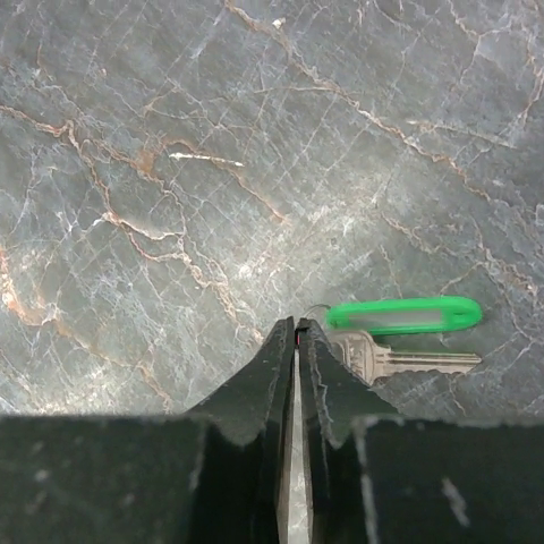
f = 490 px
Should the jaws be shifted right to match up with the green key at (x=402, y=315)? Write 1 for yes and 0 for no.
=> 1
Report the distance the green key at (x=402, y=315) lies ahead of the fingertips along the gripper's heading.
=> approx. 0.4 in
